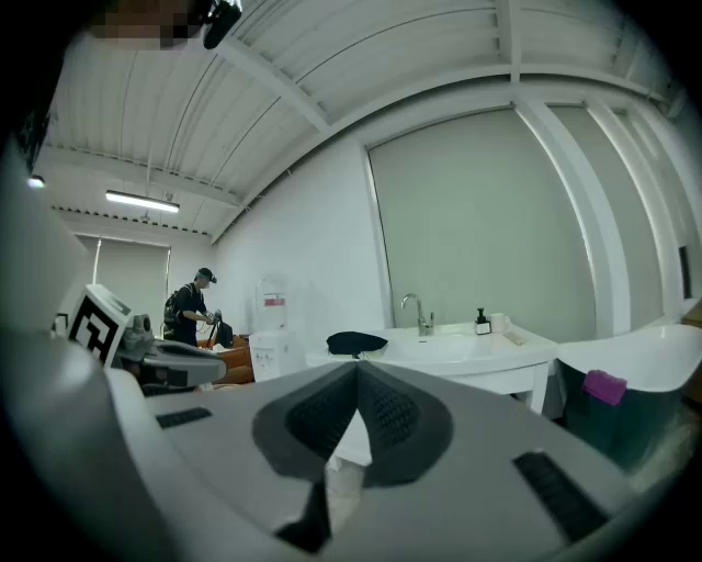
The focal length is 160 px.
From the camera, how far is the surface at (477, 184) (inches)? Roughly 37.9 inches
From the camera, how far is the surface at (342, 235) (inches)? Roughly 52.8 inches
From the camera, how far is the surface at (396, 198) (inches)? Roughly 50.6 inches
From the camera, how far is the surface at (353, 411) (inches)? Roughly 3.6 inches
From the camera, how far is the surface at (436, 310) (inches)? Roughly 41.7 inches
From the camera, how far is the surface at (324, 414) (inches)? Roughly 2.7 inches
